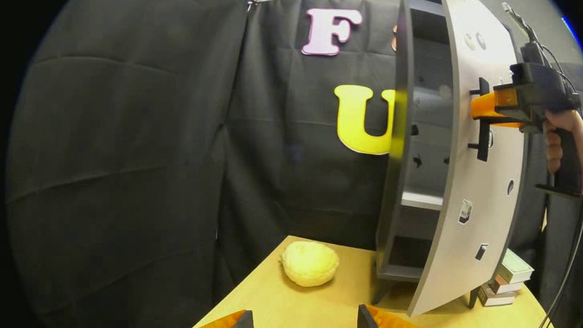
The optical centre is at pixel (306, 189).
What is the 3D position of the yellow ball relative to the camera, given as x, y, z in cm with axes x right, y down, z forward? (1.4, 24.6, 75.2)
